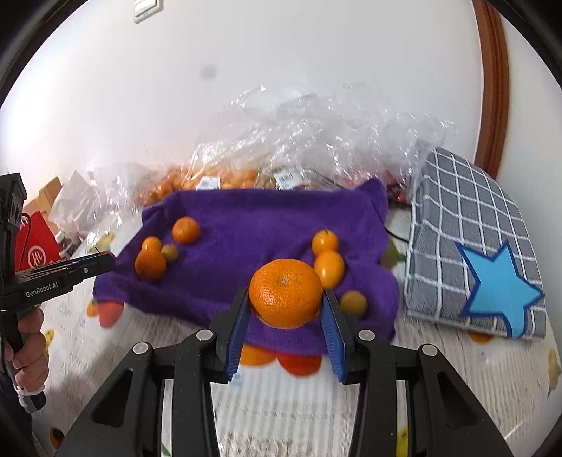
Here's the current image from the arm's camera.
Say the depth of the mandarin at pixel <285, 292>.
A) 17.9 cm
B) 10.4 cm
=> B)
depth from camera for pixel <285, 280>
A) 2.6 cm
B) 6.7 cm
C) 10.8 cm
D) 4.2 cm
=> C)
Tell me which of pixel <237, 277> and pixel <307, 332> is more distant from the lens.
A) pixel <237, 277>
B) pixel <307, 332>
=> A)
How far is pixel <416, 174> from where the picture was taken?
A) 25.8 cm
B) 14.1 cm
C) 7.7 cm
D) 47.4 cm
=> A)
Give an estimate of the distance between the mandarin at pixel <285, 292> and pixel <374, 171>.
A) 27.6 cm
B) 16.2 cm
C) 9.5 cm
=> A)
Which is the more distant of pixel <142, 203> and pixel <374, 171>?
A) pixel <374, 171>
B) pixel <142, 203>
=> B)
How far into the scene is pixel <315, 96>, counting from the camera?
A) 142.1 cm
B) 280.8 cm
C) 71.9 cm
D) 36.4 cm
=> D)
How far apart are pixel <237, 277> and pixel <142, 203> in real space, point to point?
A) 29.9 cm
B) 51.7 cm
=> A)
